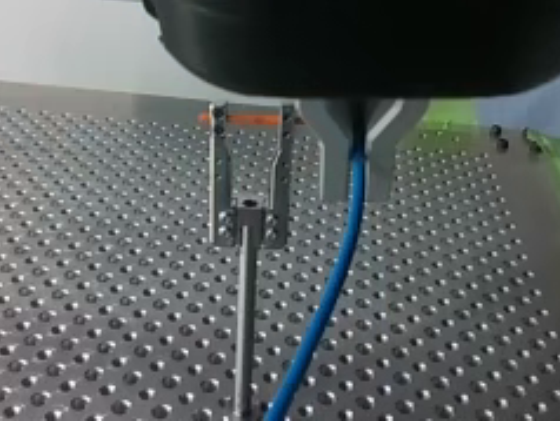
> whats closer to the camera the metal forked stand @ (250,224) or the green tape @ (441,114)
The metal forked stand is closest.
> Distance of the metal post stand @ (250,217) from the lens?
Somewhere near 293 mm.
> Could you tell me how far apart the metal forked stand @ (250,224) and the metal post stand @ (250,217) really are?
The distance is about 3 mm.
